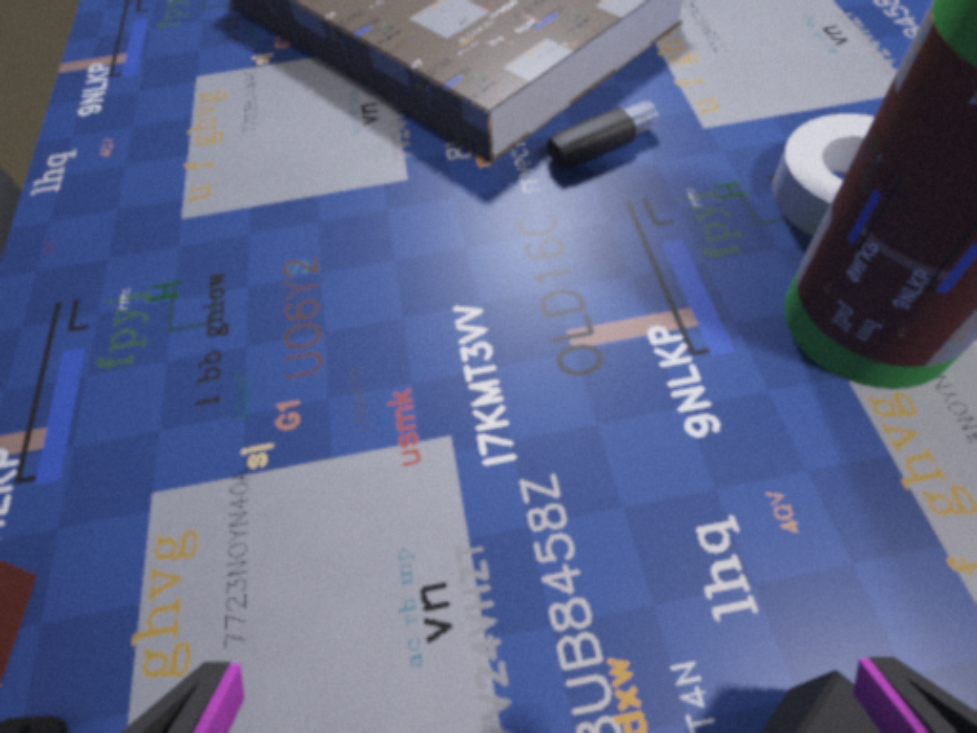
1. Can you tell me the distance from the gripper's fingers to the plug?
Around 0.255 meters, I'd say.
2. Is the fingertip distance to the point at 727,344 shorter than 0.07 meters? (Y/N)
N
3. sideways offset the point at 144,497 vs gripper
Roughly 0.131 meters to the left for the point at 144,497.
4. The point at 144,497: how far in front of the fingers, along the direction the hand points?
0.124 meters in the pointing direction.
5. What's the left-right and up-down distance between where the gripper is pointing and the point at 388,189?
Shift 0.056 meters to the left and 0.075 meters up.
